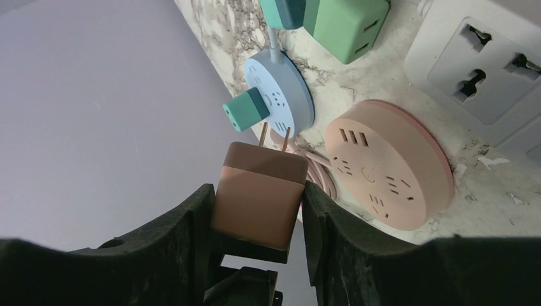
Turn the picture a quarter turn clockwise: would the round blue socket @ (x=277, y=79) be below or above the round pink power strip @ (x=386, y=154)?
Above.
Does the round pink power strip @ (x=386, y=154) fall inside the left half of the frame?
No.
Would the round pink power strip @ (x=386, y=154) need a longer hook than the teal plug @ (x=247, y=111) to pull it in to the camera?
No.
